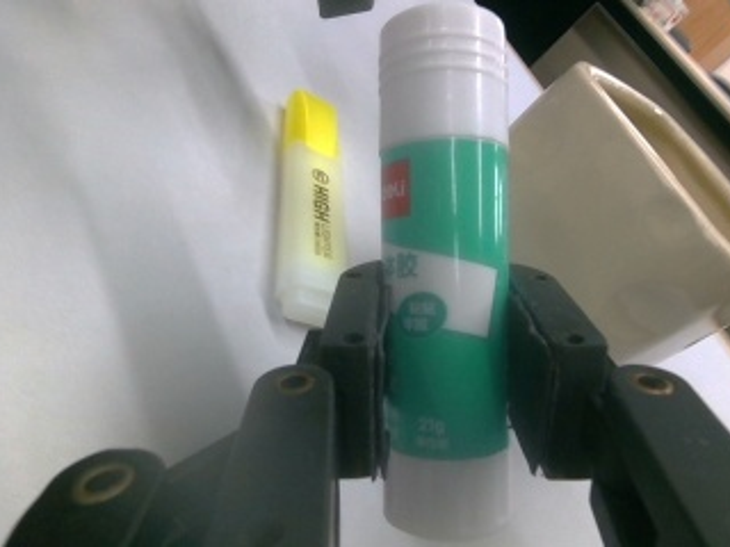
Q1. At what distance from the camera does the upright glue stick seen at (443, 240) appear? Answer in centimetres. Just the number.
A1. 8.7

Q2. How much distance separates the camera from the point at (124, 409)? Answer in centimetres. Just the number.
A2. 12.7

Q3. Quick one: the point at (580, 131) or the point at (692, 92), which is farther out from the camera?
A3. point at (692, 92)

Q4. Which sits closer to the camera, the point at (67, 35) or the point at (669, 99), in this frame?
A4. point at (67, 35)

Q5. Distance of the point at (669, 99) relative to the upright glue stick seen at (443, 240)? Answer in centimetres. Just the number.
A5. 153.5

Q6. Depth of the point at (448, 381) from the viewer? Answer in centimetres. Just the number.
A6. 8.6

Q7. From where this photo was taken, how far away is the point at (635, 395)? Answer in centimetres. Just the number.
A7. 6.4

